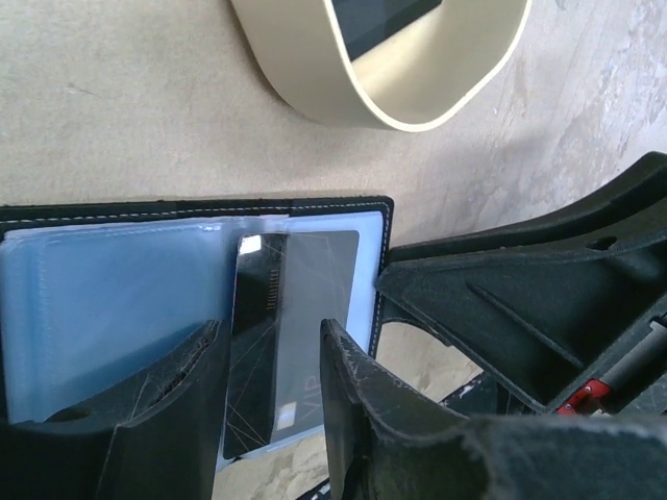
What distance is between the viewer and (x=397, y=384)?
9.2 centimetres

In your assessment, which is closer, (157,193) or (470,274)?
(157,193)

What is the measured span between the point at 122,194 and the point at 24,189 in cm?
2.4

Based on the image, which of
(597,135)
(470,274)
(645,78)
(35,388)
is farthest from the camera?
(645,78)

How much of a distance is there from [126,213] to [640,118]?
46.0 cm

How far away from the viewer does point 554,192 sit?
0.331 meters

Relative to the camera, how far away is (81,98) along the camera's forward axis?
0.356ft

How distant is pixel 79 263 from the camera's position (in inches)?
4.58

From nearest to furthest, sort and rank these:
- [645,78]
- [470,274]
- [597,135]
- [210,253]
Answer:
[210,253] → [470,274] → [597,135] → [645,78]

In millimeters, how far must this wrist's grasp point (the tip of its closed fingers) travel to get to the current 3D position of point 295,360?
37

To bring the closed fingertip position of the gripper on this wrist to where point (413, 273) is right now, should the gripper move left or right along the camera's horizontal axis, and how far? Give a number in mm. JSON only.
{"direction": "right", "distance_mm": 52}

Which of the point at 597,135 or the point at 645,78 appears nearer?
the point at 597,135

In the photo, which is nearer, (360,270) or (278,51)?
(278,51)

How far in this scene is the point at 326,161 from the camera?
172 mm

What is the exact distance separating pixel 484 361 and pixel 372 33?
0.431 feet

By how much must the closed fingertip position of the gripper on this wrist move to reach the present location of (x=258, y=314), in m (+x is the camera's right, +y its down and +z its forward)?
(-0.007, -0.003, 0.014)

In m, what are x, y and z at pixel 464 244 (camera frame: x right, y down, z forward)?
(0.055, -0.002, 0.197)

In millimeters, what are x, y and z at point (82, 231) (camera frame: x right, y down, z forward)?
(-68, -5, 115)

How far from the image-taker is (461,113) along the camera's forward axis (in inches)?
8.91

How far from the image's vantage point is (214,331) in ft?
0.405

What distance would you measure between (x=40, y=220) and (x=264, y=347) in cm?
8.8

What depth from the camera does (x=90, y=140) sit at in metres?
0.112

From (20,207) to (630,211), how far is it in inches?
8.16

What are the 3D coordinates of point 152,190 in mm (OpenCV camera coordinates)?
(-53, -18, 127)

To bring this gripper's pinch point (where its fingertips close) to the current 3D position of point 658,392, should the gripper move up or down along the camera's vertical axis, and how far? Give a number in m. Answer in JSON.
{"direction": "down", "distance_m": 0.022}

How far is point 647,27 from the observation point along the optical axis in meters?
0.378
